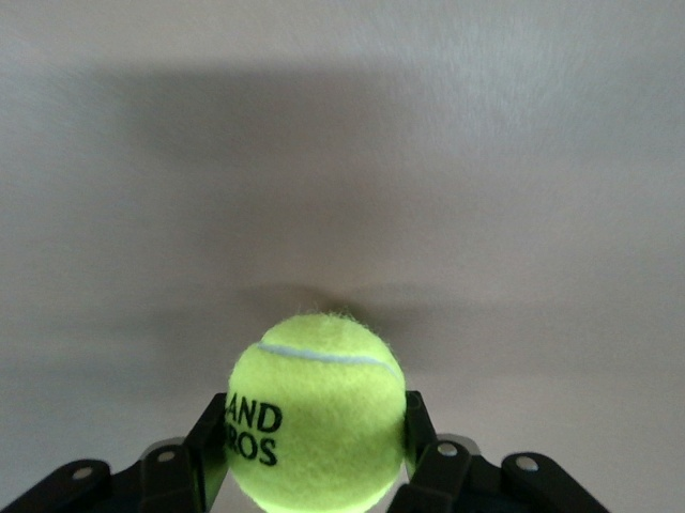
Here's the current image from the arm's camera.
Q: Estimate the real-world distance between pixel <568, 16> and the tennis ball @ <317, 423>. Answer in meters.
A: About 0.149 m
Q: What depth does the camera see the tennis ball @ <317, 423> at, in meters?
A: About 0.118 m
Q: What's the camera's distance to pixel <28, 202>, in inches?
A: About 6.2 in
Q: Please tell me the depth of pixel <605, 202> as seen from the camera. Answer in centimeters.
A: About 15.3 cm
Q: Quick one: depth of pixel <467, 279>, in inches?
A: About 6.5 in
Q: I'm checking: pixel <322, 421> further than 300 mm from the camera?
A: No
